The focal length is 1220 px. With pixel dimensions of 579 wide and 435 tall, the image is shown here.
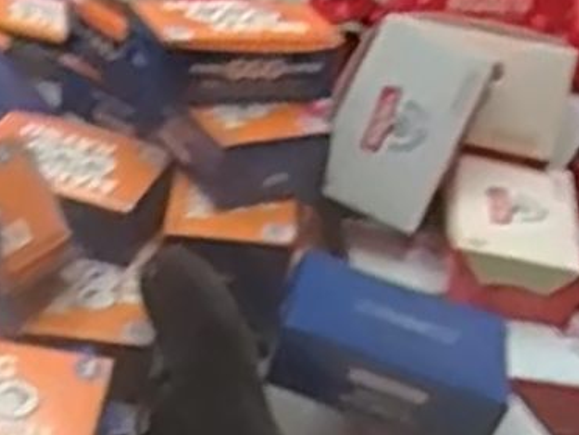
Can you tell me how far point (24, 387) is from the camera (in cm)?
83.2

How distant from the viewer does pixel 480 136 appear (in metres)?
1.16

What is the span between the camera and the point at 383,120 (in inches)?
44.18

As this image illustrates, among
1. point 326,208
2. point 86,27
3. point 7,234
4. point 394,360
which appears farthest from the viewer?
point 86,27

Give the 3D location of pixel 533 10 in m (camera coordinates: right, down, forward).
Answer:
(0.257, -0.219, 1.294)

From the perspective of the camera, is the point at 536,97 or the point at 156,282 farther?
the point at 536,97

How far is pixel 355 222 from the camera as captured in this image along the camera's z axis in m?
1.15

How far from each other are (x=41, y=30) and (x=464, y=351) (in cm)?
79.5

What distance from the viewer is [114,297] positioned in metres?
1.04

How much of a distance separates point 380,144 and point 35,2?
58.8 cm

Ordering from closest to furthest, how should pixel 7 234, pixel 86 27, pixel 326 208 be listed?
1. pixel 7 234
2. pixel 326 208
3. pixel 86 27

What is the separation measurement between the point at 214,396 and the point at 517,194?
39.7 centimetres

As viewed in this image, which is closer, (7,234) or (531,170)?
(7,234)

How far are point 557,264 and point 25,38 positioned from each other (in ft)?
2.44

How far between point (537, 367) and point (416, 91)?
0.28 m

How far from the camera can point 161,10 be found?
1.10 m

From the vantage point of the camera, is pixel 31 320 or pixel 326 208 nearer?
pixel 31 320

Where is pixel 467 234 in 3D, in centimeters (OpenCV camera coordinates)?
(15.6, 1.5, 107.3)

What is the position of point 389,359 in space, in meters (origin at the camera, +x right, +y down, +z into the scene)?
(0.073, 0.104, 0.896)

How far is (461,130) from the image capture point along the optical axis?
112.6 cm

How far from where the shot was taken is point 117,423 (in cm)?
90.8

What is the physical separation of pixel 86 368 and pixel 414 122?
421 millimetres

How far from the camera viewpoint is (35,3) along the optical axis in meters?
1.50
